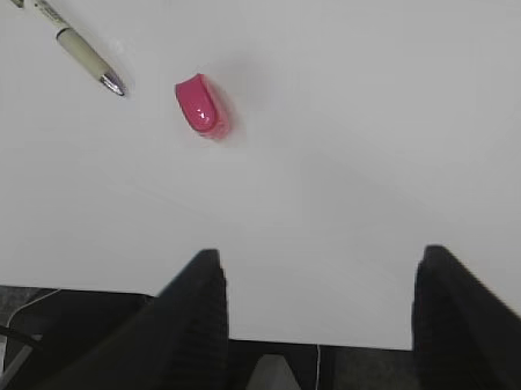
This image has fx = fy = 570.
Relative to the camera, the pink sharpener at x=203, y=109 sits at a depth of 0.33m.
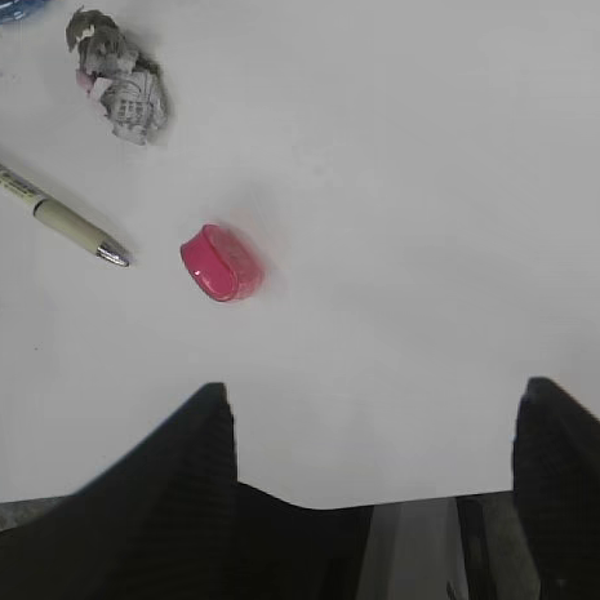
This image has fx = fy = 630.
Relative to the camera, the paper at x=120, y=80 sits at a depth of 0.32m.
